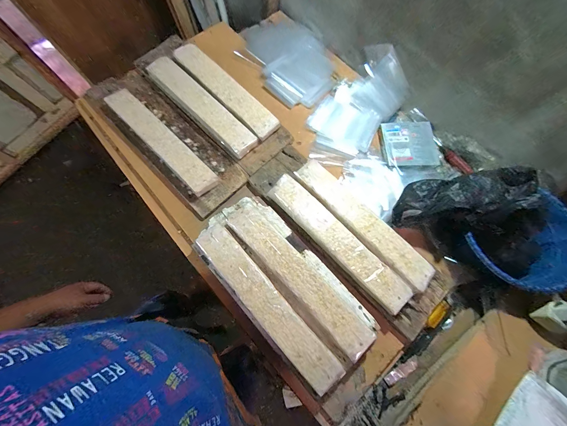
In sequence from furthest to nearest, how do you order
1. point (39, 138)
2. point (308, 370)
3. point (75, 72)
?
point (75, 72) → point (39, 138) → point (308, 370)

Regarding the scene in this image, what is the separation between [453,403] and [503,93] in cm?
63.4

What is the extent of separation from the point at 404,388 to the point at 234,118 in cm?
71.8

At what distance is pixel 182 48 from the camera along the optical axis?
2.327ft

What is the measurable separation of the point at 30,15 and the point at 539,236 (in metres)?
1.812

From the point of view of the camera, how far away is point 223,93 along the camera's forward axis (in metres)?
0.676

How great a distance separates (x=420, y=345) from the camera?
55.4 cm

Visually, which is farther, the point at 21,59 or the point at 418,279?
the point at 21,59

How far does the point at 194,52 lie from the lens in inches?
27.56

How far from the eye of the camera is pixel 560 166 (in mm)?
532

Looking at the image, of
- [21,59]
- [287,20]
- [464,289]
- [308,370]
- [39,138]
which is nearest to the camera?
[308,370]

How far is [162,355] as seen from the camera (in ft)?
1.103

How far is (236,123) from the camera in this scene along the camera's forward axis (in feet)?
2.110

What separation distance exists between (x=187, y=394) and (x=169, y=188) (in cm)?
45.3

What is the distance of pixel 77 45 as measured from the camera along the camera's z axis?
1.170 m

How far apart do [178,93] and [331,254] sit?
21.81 inches

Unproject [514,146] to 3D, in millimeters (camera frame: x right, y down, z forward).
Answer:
(522, -149, 574)

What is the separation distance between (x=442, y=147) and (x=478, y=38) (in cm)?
25.0

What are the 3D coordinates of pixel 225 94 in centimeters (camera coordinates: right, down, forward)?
(-15.4, -31.5, 67.5)

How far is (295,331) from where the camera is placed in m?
0.472

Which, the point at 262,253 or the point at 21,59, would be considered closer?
the point at 262,253

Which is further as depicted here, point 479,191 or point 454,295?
point 454,295

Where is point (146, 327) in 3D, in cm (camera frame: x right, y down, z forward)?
(-21.3, 17.7, 39.4)
